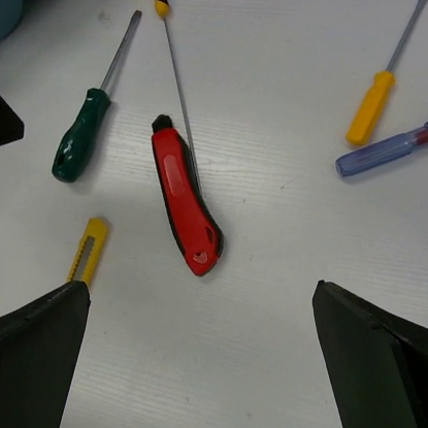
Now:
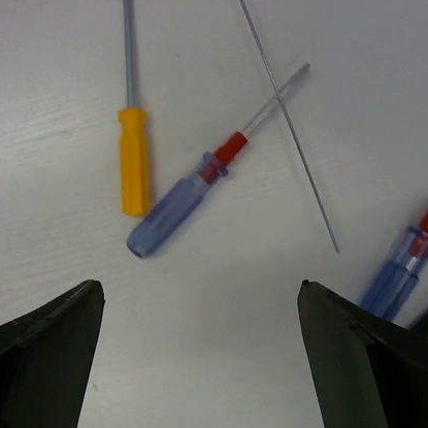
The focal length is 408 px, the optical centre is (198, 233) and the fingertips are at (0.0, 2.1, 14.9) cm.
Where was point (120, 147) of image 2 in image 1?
[365, 96]
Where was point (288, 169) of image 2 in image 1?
out of view
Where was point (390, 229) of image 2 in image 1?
out of view
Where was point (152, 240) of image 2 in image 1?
[355, 165]
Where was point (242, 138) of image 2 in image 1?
out of view
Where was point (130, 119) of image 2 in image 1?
[383, 79]
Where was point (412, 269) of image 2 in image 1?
out of view
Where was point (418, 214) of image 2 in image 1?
out of view
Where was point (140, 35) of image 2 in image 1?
[416, 33]
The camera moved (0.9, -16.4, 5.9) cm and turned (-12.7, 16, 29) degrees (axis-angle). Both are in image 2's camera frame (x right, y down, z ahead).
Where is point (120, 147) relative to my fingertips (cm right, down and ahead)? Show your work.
Same point in image 1: (365, 96)
Lens distortion: small
Without the rotation = (365, 96) rotated by (12.7, -16, -29) degrees = (144, -44)
Disparity in y = -44 - 147 = -191 px
Pixels from centre = -44 - 233 = -277 px
Depth = (focal length * move down - pixels from centre * move ahead) / disparity = (408 * (-16.4) - (-277) * 5.9) / (-191) = (-6691.2 - (-1634.3)) / (-191) = -5056.9 / (-191) = 26.5 cm
Right of the camera = (x - centre x) * depth / focal length = (120 - 198) * 26.5 / 408 = -5.1 cm
Down from the camera = (y - centre y) * depth / focal length = (147 - 233) * 26.5 / 408 = -5.6 cm
From the fingertips = (right, down, depth) - fingertips = (-5.1, -5.6, 26.5) - (0.0, 2.1, 14.9) = (-5.1, -7.7, 11.6) cm
Between the fingers? no
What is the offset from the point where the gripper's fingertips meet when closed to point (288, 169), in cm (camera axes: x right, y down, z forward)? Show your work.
Same point in image 1: out of view, so can't triangulate
Depth: about 27.0 cm
Right of the camera = (x - centre x) * depth / focal length = (288 - 198) * 27.0 / 408 = 6.0 cm
Down from the camera = (y - centre y) * depth / focal length = (169 - 233) * 27.0 / 408 = -4.2 cm
From the fingertips = (right, down, depth) - fingertips = (6.0, -4.2, 27.0) - (0.0, 2.1, 14.9) = (6.0, -6.3, 12.1) cm
Between the fingers? no
